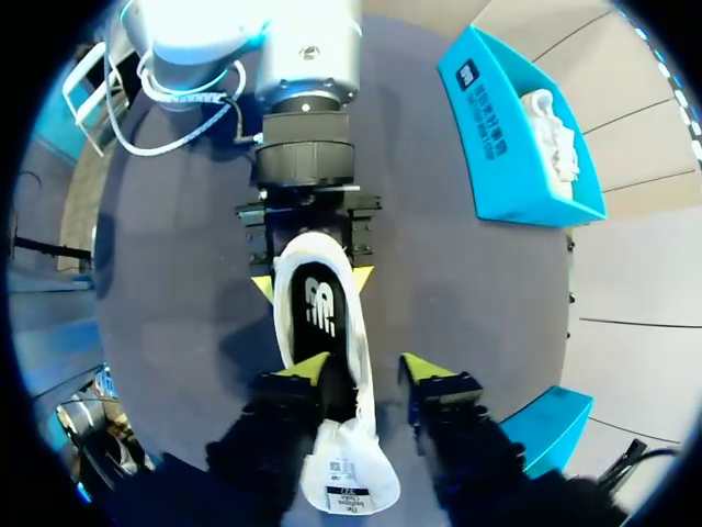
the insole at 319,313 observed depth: 22.8 centimetres
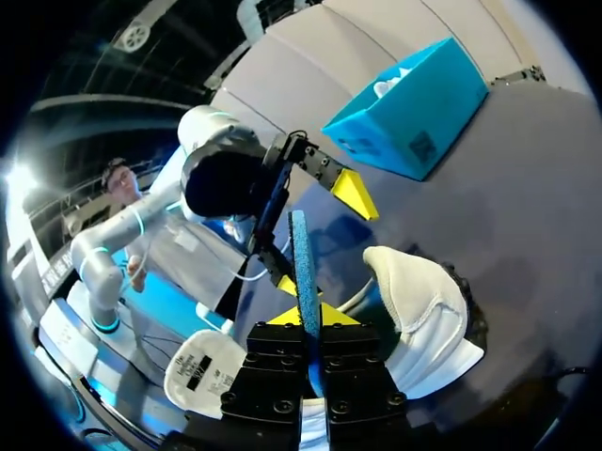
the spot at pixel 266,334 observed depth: 7.8 centimetres
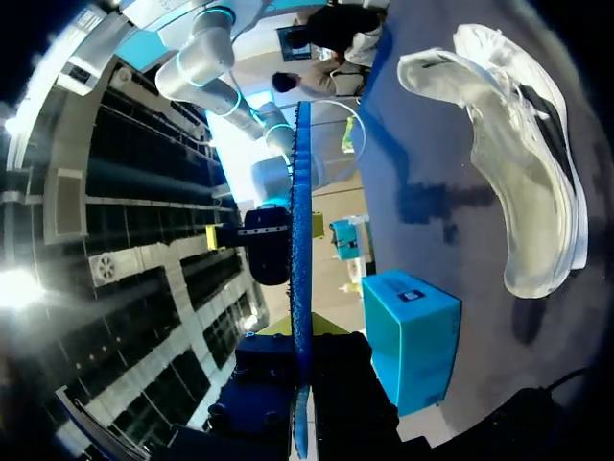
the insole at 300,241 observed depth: 7.7 centimetres
